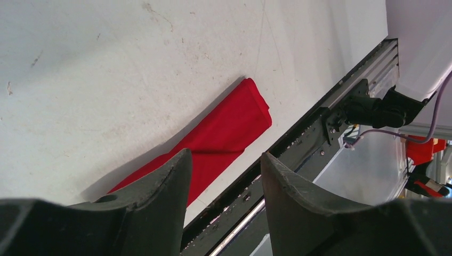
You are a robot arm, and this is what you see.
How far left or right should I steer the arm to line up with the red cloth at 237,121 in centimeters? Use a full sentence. I need to move sideways to line up with the red cloth at 237,121, and the move is 1.8 centimeters to the right.
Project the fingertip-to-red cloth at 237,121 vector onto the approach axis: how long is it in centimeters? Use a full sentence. The along-axis distance from the fingertips to the red cloth at 237,121 works out to 14.0 centimeters.
